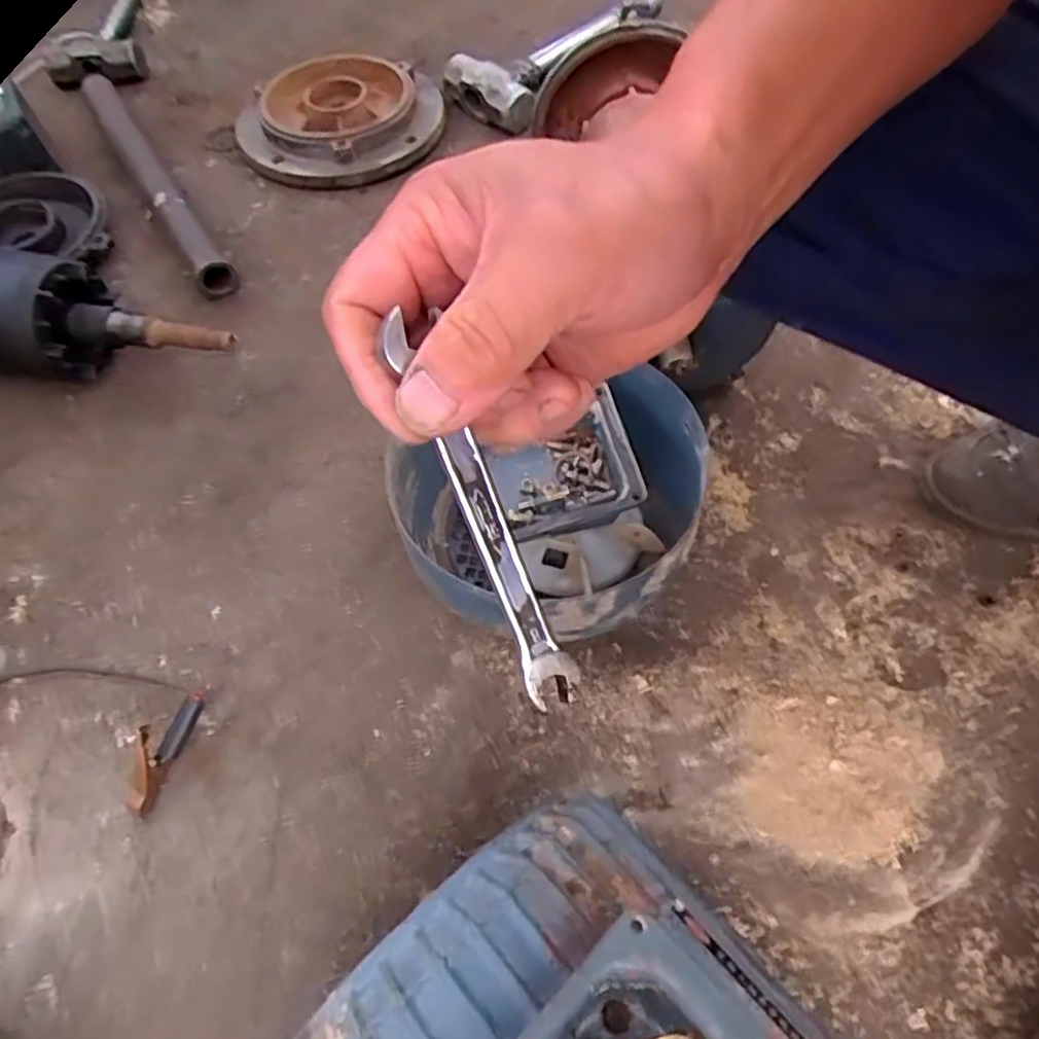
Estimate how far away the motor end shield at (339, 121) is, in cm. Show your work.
Endpoints: (234, 123), (446, 123)
Real span: about 24.7 cm
Span in the image = 446 - 234 = 212 px
Focal length: about 730 px
Distance from the camera = focal length * real span / span in the image = 730 * 24.7 / 212 = 85.1 cm
